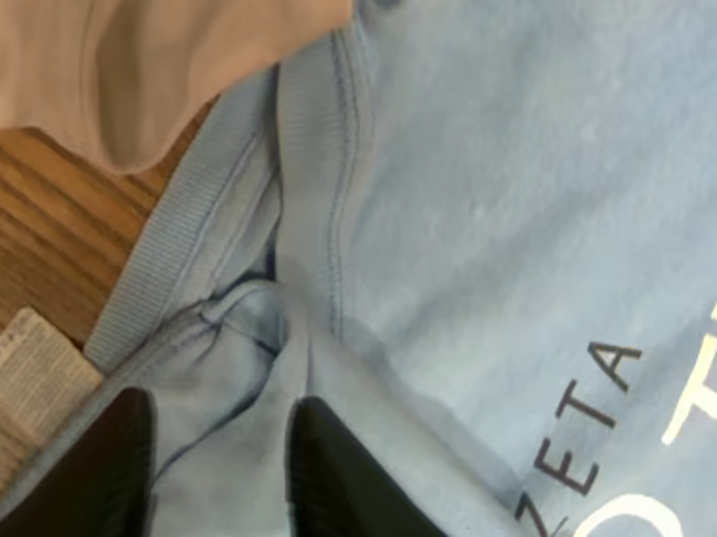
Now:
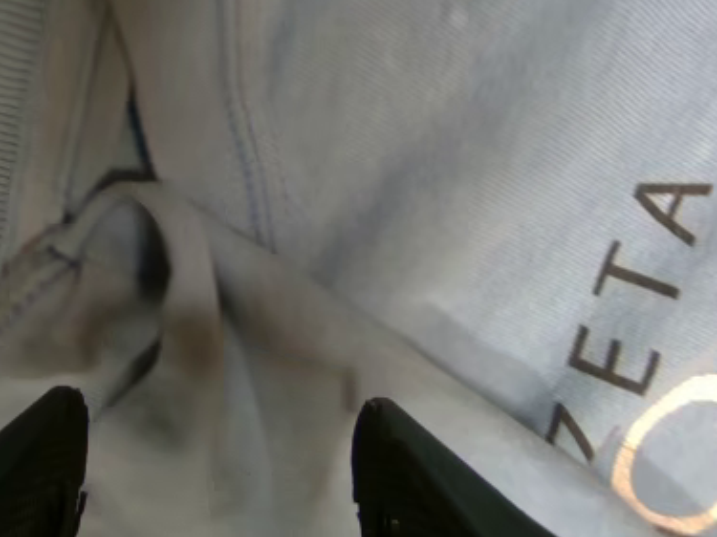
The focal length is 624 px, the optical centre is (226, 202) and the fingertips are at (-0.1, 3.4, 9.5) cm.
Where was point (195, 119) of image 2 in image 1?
[308, 248]
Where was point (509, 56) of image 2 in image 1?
[510, 242]
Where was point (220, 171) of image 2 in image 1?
[316, 284]
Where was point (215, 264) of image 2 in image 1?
[302, 345]
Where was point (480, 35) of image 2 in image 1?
[493, 226]
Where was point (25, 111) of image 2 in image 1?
[205, 225]
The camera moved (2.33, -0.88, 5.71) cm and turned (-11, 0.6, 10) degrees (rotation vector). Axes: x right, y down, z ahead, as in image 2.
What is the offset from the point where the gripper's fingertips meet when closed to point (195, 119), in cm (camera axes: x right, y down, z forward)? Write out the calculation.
In image 1: (308, 248)
Lens distortion: small
With the camera's turn undone = (308, 248) rotated by (11, -0.6, -10) degrees = (298, 114)
Shift in x = 298 - 195 = 103 px
Pixels from centre = 298 - 226 = 72 px
Depth = (focal length × move right - pixels from centre × move ahead) / shift = (624 × 2.33 - 72 × 5.71) / 103 = (1453.92 - 411.12) / 103 = 1042.8 / 103 = 10.1 cm
Right of the camera = (x - centre x) × depth / focal length = (195 - 226) × 10.1 / 624 = -0.5 cm
Down from the camera = (y - centre y) × depth / focal length = (119 - 202) × 10.1 / 624 = -1.3 cm
Offset = (right, down, depth) - fingertips = (-0.5, -1.3, 10.1) - (-0.1, 3.4, 9.5) = (-0.4, -4.7, 0.6) cm
If I closed now, would that point be between the fingertips? no
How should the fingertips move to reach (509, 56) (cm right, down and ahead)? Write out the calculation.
In image 1: (510, 242)
Lens distortion: small, but the point shifts too little to triangulate reliably
Depth ≈ 10.7 cm
Right of the camera = (x - centre x) × depth / focal length = (509 - 226) × 10.7 / 624 = 4.9 cm
Down from the camera = (y - centre y) × depth / focal length = (56 - 202) × 10.7 / 624 = -2.5 cm
Offset = (right, down, depth) - fingertips = (4.9, -2.5, 10.7) - (-0.1, 3.4, 9.5) = (5.0, -5.9, 1.2) cm
If I closed now, would that point be between the fingertips? no
